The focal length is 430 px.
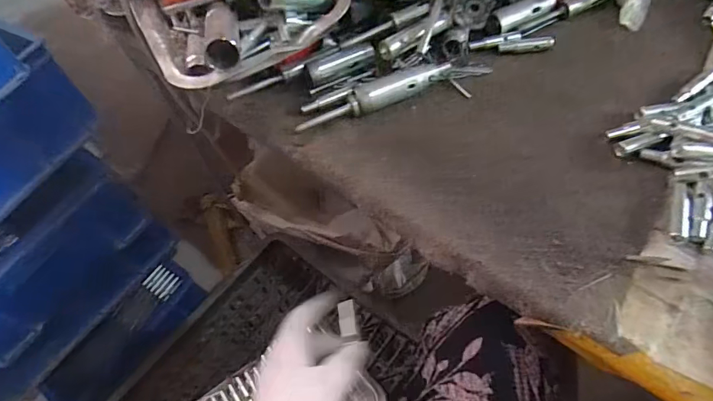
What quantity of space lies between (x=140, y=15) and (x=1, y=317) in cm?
44.3

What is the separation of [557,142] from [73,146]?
633 mm

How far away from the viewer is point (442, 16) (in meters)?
0.422

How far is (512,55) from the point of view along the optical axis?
0.431 m

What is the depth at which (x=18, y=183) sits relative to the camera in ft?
1.905

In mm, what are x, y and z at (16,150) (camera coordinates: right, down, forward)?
(-434, -64, 556)

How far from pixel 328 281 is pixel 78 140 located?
0.419 meters

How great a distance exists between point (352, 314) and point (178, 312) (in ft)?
1.782

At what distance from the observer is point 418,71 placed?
1.313 ft

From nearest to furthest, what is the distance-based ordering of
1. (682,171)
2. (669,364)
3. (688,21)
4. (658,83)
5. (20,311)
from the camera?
1. (669,364)
2. (682,171)
3. (658,83)
4. (688,21)
5. (20,311)

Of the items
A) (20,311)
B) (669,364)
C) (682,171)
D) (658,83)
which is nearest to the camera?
(669,364)

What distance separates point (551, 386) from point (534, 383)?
18 millimetres

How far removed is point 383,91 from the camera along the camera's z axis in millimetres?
388

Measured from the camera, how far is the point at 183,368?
0.634 m

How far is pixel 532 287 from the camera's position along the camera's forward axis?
294 mm

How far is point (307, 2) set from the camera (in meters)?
0.397

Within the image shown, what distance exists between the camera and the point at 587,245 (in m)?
0.308

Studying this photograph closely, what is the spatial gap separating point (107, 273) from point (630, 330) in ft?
2.422

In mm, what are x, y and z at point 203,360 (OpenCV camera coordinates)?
(-229, 238, 648)

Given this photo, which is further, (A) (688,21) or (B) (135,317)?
(B) (135,317)

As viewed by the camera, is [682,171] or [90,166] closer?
[682,171]

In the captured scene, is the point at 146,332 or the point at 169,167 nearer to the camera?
the point at 146,332

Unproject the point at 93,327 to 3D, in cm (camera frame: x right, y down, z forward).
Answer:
(-46.7, 22.7, 77.4)
